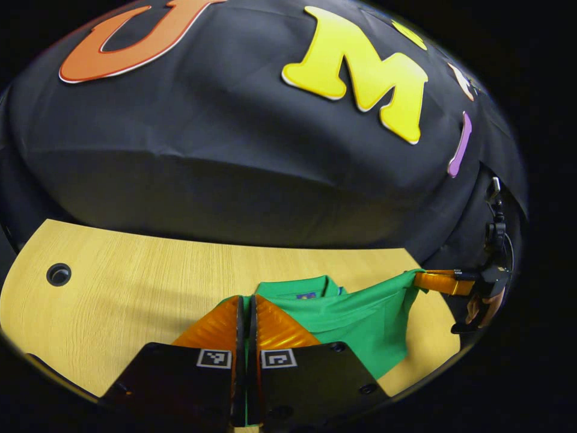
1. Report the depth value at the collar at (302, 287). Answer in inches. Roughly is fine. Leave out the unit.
12
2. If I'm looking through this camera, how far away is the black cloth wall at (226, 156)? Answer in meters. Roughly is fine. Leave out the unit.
0.26
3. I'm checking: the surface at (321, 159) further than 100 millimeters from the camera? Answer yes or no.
yes
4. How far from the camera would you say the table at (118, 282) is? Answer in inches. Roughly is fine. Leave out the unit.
7
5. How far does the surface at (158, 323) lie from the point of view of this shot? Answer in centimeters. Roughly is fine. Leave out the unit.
16
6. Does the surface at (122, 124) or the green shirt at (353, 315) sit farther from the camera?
green shirt at (353, 315)
